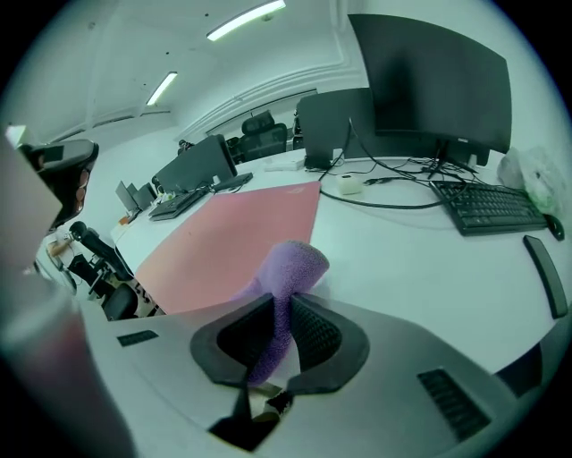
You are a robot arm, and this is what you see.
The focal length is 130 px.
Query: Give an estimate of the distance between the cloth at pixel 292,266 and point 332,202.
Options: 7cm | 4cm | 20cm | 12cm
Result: 20cm
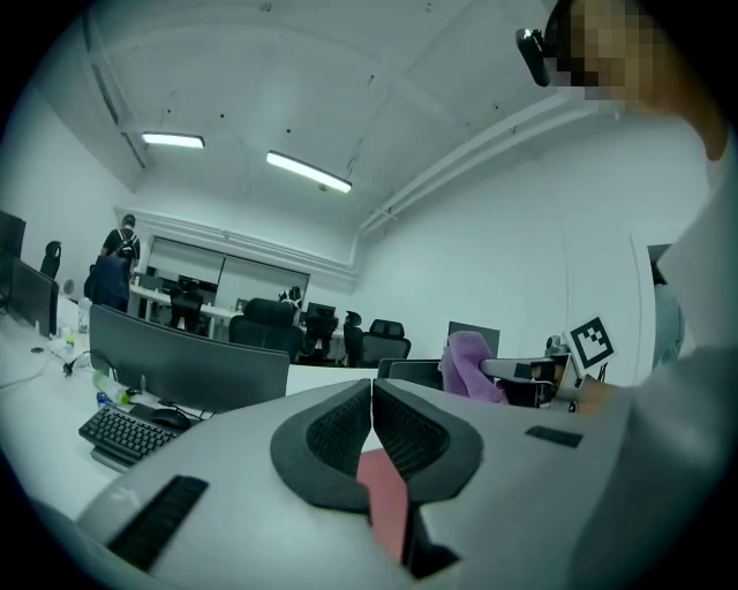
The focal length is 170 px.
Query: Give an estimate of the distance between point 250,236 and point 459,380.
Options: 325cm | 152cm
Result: 325cm
